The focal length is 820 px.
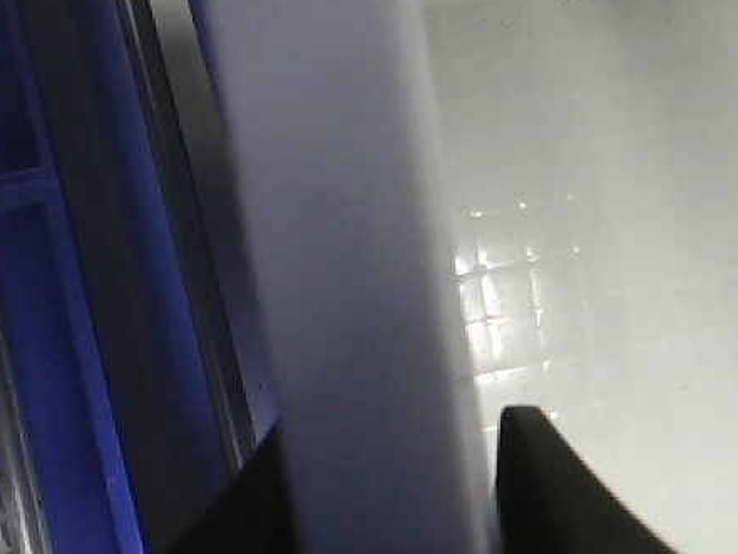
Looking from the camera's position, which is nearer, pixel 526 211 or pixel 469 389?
pixel 469 389

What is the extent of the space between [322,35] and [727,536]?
0.281m

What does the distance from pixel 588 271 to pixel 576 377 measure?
3.7cm

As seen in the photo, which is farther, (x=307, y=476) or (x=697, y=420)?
(x=697, y=420)

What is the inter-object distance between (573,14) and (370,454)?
0.248m

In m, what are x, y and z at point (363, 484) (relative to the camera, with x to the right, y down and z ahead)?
(0.000, 0.019, 0.077)

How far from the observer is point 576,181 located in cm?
28.8

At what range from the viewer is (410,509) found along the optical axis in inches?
3.03

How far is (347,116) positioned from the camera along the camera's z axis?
7.2 centimetres

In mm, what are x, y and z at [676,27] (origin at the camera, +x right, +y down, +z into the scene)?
(111, -90, 293)

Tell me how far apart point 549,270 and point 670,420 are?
0.069 metres

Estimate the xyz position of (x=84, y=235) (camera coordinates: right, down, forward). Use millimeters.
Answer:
(-108, -16, 323)

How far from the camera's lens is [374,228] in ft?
0.239

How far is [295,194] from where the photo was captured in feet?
0.240

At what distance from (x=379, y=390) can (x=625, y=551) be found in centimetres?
3.0

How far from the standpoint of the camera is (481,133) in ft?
0.931

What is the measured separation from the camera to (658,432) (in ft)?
0.950

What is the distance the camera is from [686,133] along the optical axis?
11.50 inches

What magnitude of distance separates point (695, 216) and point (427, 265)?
0.809ft

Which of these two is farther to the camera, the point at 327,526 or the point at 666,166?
the point at 666,166

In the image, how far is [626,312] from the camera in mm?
289
